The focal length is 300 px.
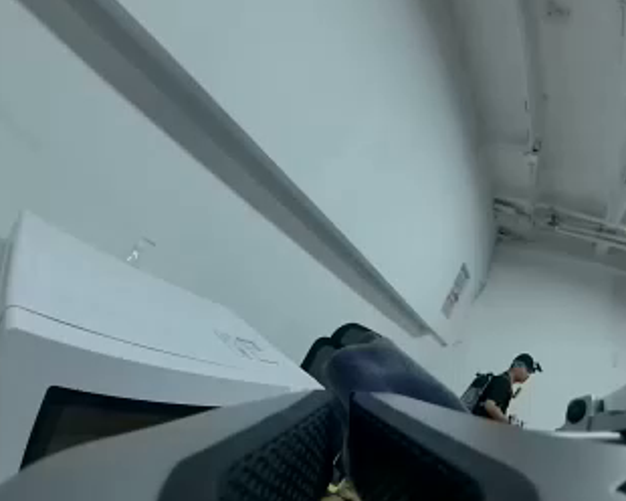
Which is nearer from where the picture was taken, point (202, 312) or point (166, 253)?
point (202, 312)

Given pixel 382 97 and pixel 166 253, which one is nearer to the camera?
pixel 166 253

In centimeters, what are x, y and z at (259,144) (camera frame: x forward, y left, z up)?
(106.9, 19.7, 38.4)

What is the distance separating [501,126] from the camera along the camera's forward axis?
2202 millimetres

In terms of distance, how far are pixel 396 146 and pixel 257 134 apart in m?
0.894

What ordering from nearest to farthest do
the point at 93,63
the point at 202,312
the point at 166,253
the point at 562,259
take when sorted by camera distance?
1. the point at 202,312
2. the point at 93,63
3. the point at 166,253
4. the point at 562,259

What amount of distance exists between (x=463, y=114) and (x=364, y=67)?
4.031 ft

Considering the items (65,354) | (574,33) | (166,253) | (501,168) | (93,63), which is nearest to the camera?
(65,354)

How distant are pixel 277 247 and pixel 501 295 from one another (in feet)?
10.565

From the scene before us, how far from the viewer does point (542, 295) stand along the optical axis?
10.107 ft

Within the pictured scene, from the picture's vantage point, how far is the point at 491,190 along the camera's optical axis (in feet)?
9.657

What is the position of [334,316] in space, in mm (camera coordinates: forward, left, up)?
(1873, -130, -412)

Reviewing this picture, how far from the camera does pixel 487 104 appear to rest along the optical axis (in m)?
2.116

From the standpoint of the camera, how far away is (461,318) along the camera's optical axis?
3354 millimetres

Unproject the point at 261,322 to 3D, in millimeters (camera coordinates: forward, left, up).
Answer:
(1488, 258, -356)

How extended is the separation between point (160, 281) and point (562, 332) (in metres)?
3.941

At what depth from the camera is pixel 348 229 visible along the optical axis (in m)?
1.538

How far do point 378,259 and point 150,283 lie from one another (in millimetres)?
1494

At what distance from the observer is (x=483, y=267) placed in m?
3.452

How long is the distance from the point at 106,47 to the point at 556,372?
429.2 cm

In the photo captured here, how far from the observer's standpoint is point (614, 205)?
82.68 inches

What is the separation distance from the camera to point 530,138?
1.972 meters
